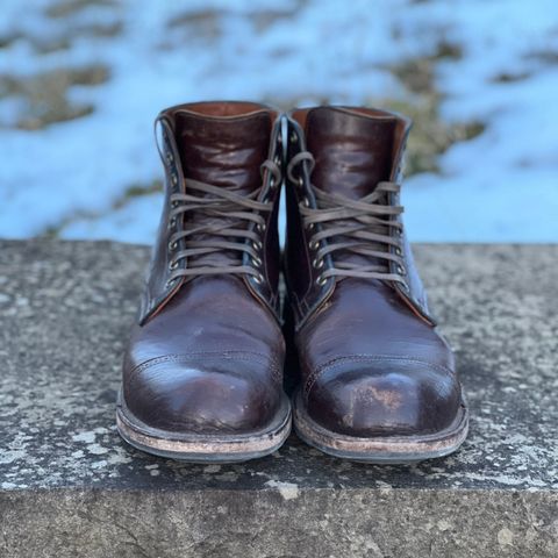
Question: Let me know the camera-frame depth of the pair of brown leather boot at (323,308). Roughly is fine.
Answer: 94 cm from the camera.

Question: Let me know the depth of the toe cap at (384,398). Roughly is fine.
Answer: 85 cm from the camera.

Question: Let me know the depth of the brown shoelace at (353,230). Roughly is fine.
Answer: 97 cm from the camera.

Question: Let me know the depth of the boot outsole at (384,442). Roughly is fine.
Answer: 85 cm from the camera.

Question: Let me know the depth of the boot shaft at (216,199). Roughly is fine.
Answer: 97 cm from the camera.

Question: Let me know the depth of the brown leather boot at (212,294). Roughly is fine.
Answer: 93 cm from the camera.

